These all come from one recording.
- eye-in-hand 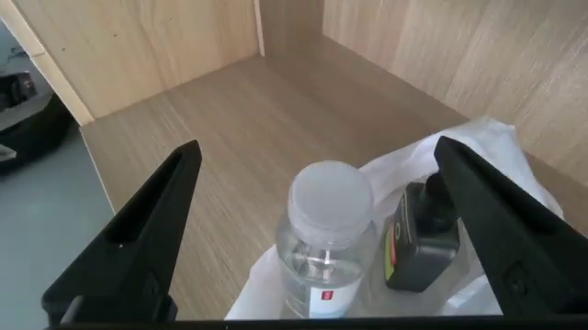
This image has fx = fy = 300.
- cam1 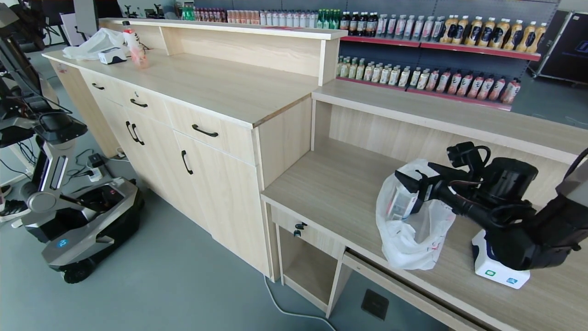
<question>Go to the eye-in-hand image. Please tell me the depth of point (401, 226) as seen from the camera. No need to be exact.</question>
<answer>25 centimeters.</answer>
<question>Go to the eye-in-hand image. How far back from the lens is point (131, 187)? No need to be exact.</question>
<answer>34 centimeters.</answer>
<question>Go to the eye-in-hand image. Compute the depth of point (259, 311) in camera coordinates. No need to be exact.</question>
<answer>23 centimeters.</answer>
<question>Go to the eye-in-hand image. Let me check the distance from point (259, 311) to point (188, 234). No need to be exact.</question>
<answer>11 centimeters.</answer>
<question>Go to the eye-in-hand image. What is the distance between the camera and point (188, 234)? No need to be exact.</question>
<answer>30 centimeters.</answer>
